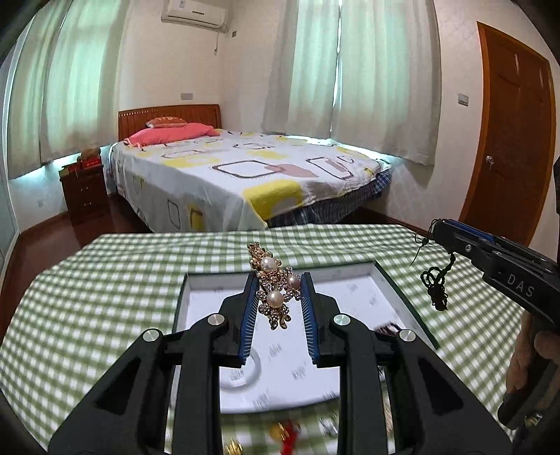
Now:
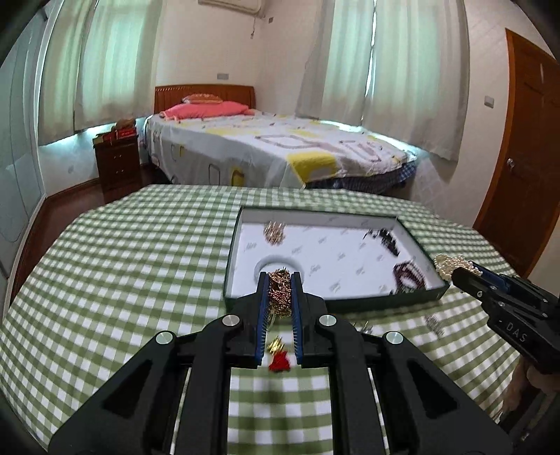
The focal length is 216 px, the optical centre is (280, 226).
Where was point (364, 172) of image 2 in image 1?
[335, 193]
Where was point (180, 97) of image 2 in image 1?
[144, 121]
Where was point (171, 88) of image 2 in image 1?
[134, 112]
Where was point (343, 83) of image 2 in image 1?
[308, 96]
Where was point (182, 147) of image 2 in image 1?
[142, 179]
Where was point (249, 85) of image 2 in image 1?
[214, 103]
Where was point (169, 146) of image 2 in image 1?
[131, 177]
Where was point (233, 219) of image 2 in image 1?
[181, 286]
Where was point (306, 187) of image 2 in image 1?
[268, 226]
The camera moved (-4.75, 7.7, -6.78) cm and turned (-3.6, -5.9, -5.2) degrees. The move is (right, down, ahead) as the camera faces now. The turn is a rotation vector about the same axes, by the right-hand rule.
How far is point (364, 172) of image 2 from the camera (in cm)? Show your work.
In image 1: (335, 193)
Lens distortion: too large to triangulate
Depth: about 90.8 cm
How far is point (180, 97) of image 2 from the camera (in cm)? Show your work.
In image 1: (144, 121)
Lens distortion: too large to triangulate
Depth: about 190.6 cm
